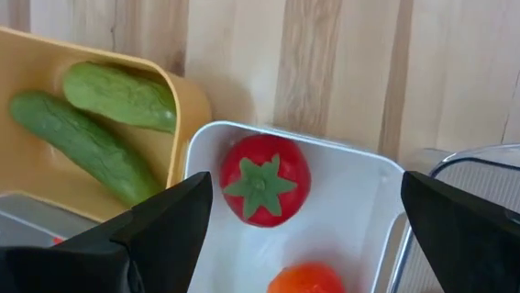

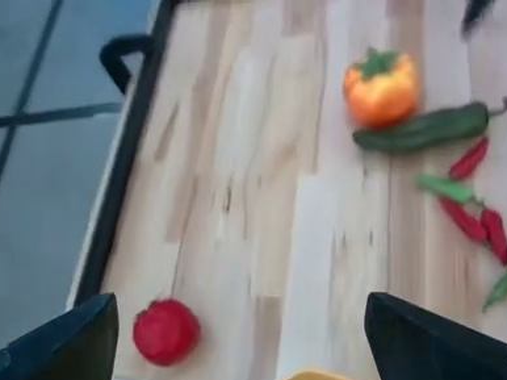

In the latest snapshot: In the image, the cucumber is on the right.
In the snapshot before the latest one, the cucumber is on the left.
